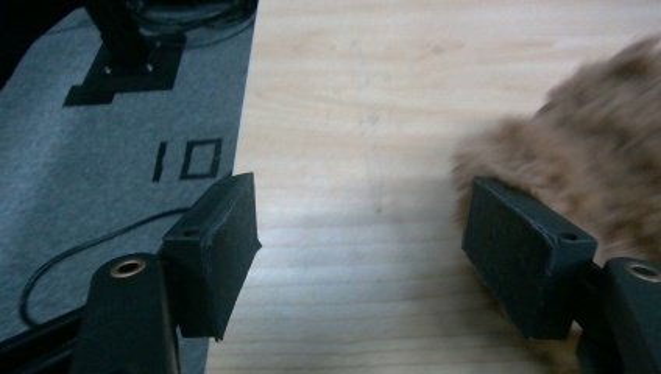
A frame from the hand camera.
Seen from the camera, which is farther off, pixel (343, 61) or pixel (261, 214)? Pixel (343, 61).
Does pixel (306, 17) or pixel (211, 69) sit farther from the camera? Pixel (211, 69).
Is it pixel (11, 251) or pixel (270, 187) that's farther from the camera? Pixel (11, 251).
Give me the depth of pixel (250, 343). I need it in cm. Approx. 14.8 cm.
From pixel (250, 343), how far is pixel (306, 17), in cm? Approx. 25.4 cm.
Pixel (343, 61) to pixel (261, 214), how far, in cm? Approx. 13.8 cm.
